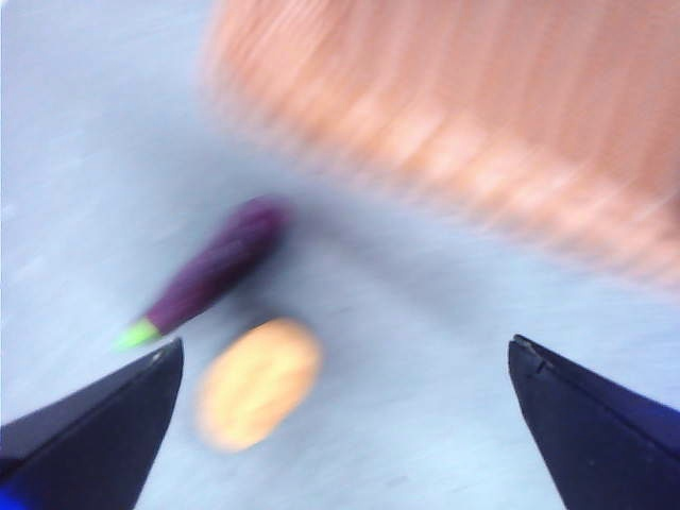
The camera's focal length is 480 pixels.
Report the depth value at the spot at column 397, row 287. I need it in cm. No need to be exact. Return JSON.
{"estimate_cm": 36}
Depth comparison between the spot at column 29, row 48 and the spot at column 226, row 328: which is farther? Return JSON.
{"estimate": "spot at column 29, row 48"}
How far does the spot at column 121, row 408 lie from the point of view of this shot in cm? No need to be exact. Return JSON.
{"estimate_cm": 9}
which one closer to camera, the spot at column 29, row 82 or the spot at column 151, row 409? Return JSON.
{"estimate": "spot at column 151, row 409"}
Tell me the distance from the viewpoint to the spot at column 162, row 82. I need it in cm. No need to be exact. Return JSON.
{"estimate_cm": 46}
